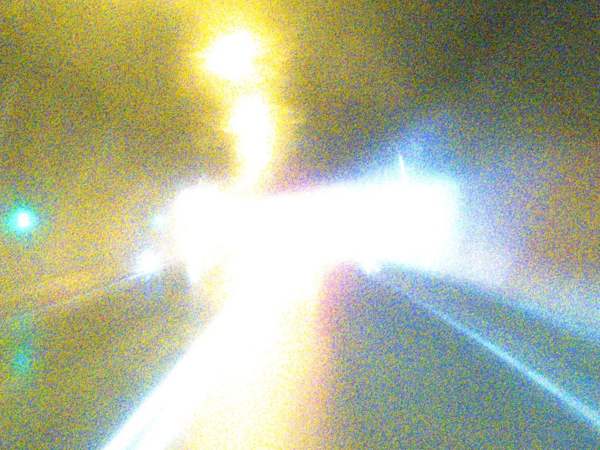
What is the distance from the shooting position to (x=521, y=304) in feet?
49.5

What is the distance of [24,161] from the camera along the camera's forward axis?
2005 cm

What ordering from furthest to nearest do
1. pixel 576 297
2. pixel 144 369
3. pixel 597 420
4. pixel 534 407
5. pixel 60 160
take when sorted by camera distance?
1. pixel 60 160
2. pixel 576 297
3. pixel 144 369
4. pixel 534 407
5. pixel 597 420

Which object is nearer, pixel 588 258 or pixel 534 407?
pixel 534 407

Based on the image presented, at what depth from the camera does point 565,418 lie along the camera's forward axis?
761 centimetres

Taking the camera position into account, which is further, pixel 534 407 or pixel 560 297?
pixel 560 297

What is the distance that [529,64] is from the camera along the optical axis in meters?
14.1

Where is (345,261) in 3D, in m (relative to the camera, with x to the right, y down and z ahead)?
(1.64, 1.24, 31.07)

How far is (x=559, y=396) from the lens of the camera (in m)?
7.91

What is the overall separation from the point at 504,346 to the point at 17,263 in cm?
1228

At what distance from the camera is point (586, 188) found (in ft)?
41.5

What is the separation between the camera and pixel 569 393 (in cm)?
797

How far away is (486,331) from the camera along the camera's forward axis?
476 inches

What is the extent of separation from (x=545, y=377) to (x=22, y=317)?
8.99m

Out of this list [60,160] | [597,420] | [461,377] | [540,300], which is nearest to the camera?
[597,420]

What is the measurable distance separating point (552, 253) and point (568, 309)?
1.35m

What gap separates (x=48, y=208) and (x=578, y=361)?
51.4ft

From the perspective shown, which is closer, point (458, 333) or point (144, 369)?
point (144, 369)

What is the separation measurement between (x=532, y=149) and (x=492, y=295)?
3.44m

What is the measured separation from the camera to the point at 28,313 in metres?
14.8

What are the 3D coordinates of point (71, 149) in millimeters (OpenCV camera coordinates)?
(-6363, -2007, 24521)

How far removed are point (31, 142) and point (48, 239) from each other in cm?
248

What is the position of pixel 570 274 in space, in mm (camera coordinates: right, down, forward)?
(4114, 716, 12943)
